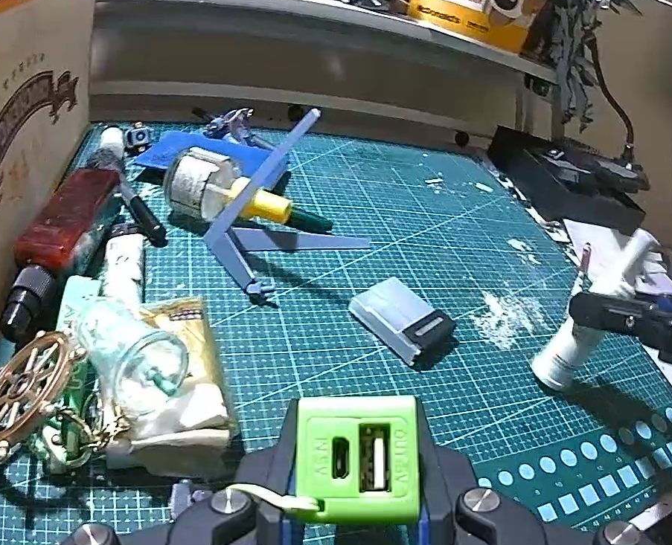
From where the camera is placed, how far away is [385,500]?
79mm

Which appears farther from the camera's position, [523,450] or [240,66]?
[240,66]

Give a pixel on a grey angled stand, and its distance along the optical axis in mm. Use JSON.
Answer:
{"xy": [231, 258], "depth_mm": 279}

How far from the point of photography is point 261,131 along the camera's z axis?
17.89 inches

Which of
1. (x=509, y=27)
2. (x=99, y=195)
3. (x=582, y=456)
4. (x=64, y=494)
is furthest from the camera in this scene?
(x=509, y=27)

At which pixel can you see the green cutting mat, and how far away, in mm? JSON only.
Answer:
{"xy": [432, 244], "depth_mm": 352}

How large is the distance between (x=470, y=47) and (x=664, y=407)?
38.2cm

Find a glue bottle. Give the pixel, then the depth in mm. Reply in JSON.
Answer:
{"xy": [212, 186], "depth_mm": 274}

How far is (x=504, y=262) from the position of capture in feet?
1.177

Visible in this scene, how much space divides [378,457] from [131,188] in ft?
0.933

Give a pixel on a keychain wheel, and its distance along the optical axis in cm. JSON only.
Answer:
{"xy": [24, 387], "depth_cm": 14.9}

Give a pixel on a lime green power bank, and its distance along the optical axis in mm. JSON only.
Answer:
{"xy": [356, 457], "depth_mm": 87}

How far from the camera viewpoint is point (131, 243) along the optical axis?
255 mm

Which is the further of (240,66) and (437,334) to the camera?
(240,66)

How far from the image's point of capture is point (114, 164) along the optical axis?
1.038 ft

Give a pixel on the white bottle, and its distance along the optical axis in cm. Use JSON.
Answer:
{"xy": [565, 352], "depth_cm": 23.7}

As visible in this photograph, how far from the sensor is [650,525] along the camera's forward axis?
182mm

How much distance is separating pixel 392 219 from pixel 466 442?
0.664 ft

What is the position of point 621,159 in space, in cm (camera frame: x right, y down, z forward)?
(35.5, -14.8, 48.4)

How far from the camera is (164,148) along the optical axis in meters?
0.356

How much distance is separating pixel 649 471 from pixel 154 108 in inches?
21.07

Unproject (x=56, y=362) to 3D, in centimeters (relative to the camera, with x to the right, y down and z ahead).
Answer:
(-11.9, 3.6, 16.6)

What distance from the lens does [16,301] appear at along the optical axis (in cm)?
18.4
